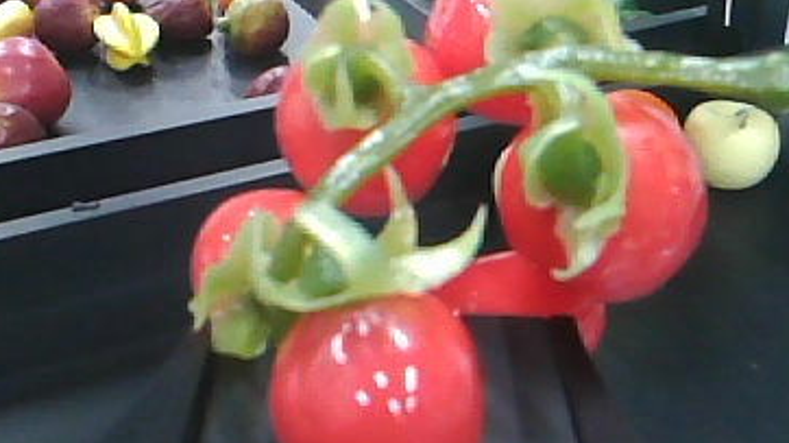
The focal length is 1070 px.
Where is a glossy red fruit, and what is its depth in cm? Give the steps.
Location: (375, 396)
Edge pixels: (280, 441), (478, 441)
Span in the image = 478 - 280 = 198 px
Real span ≈ 1.7 cm
Distance from the camera = focal length · real span / span in the image = 1070 · 1.7 / 198 = 9.2 cm
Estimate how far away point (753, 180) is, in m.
0.964
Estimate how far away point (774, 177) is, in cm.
101.2
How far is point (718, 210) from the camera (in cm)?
95.3
